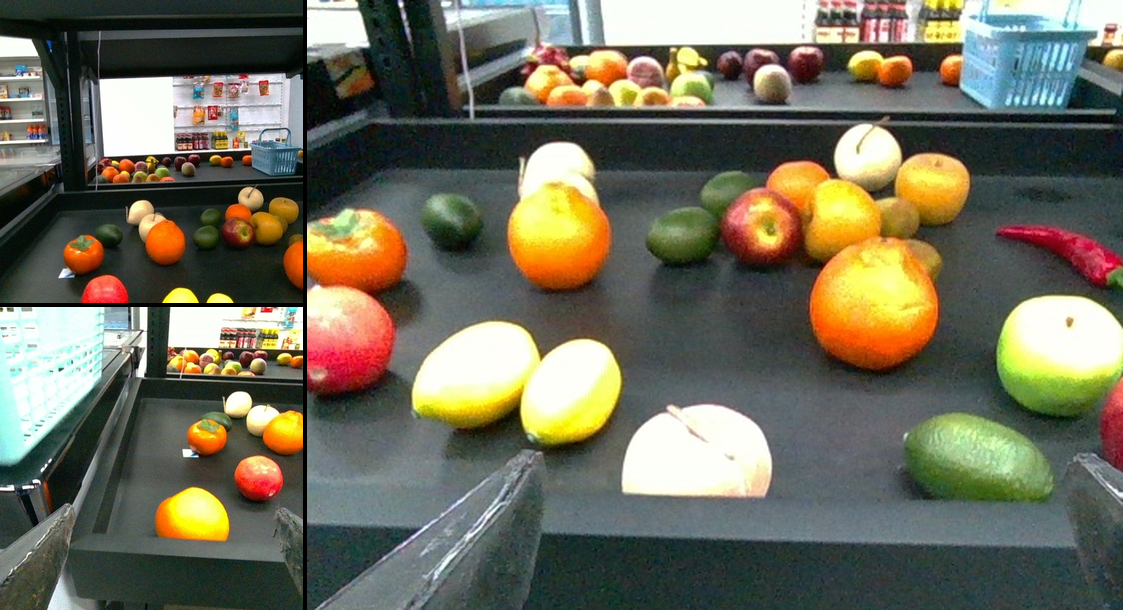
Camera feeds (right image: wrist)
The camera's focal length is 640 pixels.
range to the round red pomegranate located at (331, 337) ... 44.6 cm
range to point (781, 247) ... 64.9 cm
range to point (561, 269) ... 61.5 cm
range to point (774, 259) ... 65.3 cm
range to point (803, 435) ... 42.4 cm
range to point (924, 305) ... 46.5 cm
